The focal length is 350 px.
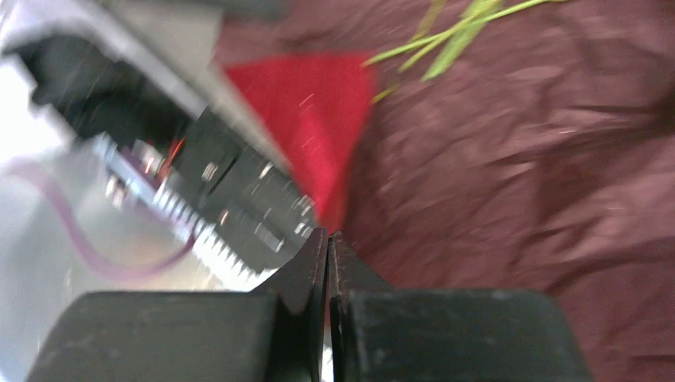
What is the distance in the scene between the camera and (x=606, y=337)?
20.1 centimetres

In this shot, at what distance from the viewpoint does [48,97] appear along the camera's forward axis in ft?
0.837

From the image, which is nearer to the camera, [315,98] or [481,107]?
[315,98]

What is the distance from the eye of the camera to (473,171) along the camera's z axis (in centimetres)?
32.0

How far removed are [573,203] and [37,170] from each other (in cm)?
60.1

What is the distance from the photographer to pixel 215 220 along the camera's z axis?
0.382 metres

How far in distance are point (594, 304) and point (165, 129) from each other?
39.7 centimetres

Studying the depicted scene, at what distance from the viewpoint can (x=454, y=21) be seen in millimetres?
321

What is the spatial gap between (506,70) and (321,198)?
0.678 ft

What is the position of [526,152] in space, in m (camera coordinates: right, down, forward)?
(0.173, -0.038, 0.306)

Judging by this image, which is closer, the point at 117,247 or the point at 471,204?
the point at 471,204

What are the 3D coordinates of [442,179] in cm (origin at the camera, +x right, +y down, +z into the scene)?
(10.3, -1.5, 32.5)

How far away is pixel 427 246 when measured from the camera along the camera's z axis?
0.308 meters

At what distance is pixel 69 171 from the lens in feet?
1.431

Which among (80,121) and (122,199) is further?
(122,199)

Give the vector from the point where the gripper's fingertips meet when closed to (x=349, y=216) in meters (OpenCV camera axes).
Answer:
(0.019, 0.003, 0.193)

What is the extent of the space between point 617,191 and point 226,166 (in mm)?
344

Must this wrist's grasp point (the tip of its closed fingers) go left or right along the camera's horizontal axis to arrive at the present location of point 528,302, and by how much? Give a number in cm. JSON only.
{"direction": "right", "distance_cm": 2.2}

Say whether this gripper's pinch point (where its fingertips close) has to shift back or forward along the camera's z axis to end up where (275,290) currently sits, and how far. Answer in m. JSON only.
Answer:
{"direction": "back", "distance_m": 0.070}

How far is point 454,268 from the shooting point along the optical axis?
0.928 ft

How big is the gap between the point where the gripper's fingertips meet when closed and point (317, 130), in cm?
16.5

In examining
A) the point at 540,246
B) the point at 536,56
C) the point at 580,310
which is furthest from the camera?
the point at 536,56

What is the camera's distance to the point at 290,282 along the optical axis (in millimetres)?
86

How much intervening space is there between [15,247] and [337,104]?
0.495m

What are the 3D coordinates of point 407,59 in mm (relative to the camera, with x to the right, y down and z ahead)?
(72, -132, 333)

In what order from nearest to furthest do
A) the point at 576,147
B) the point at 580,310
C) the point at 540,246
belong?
the point at 580,310, the point at 540,246, the point at 576,147

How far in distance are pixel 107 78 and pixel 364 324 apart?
321 millimetres
